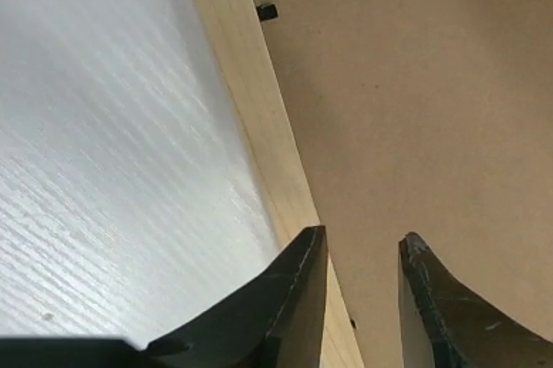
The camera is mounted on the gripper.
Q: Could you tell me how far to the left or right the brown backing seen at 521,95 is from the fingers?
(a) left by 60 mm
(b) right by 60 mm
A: b
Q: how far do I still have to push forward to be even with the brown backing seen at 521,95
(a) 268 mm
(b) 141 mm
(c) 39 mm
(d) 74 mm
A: d
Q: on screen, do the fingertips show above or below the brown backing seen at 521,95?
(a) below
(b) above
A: a
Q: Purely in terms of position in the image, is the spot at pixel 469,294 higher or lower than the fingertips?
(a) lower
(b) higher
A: a
